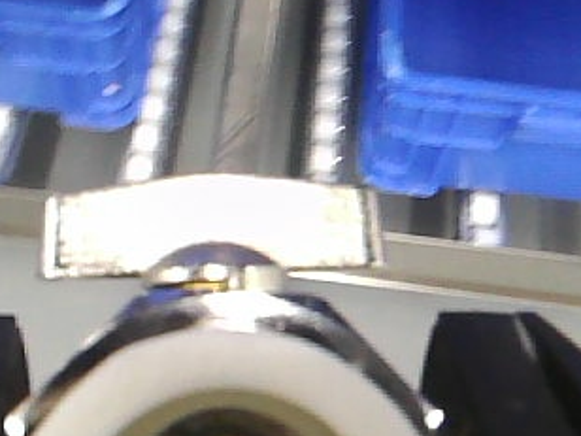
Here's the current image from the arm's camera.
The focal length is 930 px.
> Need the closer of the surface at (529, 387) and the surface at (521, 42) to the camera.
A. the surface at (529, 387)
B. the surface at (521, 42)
A
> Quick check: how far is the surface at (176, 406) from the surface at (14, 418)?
18 millimeters
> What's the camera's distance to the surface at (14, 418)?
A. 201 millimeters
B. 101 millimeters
B
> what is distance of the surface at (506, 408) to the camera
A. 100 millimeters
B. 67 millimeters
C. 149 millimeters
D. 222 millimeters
A
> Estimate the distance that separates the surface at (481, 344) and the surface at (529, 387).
8 millimeters
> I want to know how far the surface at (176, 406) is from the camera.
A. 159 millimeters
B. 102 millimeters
B
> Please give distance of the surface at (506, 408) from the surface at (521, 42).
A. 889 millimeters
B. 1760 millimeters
A
